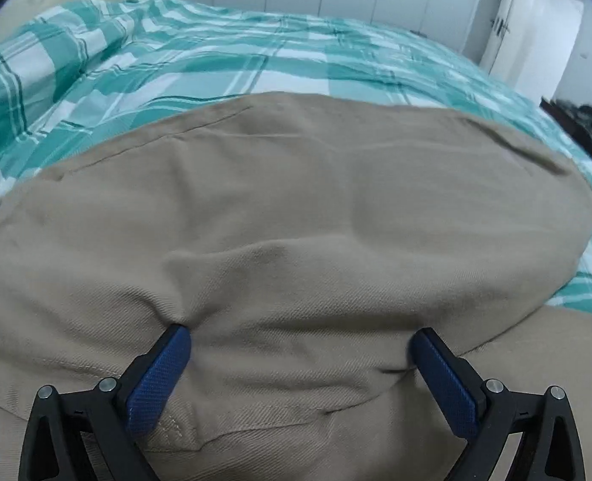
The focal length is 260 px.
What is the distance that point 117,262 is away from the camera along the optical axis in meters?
0.108

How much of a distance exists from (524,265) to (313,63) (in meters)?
0.341

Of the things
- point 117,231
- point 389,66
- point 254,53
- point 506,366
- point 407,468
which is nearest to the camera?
point 407,468

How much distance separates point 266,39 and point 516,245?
0.556m

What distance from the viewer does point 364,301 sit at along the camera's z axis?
0.092 metres

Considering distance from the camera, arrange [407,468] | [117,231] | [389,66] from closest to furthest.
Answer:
1. [407,468]
2. [117,231]
3. [389,66]

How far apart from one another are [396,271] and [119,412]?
0.112m

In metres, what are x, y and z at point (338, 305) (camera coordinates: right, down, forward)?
(0.015, 0.024, 0.092)

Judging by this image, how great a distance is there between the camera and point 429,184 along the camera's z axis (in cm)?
15.8

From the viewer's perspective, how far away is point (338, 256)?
0.103 meters

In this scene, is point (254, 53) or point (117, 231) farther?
point (254, 53)

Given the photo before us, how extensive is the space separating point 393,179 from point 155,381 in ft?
0.536

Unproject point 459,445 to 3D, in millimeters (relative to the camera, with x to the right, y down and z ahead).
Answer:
(69, 86, 68)

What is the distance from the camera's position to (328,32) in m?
0.583

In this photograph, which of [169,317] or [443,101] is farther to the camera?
[443,101]

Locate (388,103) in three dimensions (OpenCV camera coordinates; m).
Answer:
(0.099, -0.150, 0.244)

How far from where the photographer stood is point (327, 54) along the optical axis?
35.9cm

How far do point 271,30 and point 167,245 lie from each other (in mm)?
727

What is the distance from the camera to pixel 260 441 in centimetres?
7.0

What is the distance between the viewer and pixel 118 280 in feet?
0.320

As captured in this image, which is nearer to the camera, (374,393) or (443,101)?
(374,393)

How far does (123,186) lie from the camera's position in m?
0.141

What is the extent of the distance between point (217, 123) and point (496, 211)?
21.6 centimetres
